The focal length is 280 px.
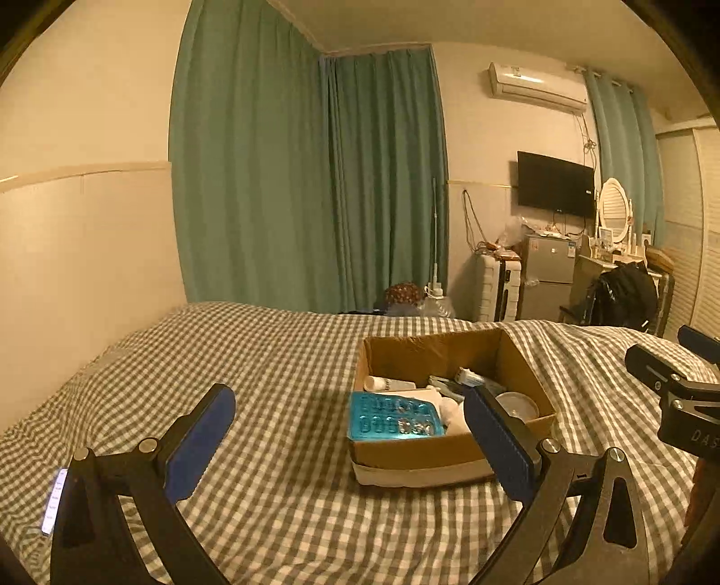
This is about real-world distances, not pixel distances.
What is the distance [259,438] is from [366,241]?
7.225 ft

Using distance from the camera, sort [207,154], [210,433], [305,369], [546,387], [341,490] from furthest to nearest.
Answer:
[207,154] → [305,369] → [546,387] → [341,490] → [210,433]

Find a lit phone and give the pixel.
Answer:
(55, 499)

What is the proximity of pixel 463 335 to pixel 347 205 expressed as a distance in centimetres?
218.3

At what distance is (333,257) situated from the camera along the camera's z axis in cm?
244.1

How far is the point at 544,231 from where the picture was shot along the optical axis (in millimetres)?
1623

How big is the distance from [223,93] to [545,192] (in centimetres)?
227.7

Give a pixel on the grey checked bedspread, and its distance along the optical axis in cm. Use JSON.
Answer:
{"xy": [251, 361], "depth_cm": 55.4}

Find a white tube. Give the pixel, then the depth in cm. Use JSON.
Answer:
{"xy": [388, 383], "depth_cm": 35.6}

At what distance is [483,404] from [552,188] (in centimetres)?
241.7

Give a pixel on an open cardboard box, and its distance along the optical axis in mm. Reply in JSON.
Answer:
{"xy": [428, 449], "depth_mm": 226}

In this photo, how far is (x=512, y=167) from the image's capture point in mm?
1751

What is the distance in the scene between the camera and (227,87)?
0.897 metres

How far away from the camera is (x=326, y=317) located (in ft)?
2.298

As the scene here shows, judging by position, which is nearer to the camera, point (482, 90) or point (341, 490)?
point (341, 490)

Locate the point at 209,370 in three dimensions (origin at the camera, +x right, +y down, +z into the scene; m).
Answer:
(-0.289, 0.129, 0.512)

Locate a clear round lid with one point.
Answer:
(518,405)

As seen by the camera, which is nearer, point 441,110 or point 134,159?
point 134,159

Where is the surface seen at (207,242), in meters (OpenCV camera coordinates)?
(-0.569, -0.261, 0.991)

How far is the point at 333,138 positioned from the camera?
212.5 centimetres

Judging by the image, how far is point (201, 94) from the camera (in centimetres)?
76.0

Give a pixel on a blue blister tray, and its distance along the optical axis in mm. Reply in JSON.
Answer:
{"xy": [392, 417], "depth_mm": 266}

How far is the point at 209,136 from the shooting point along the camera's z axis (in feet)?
2.882
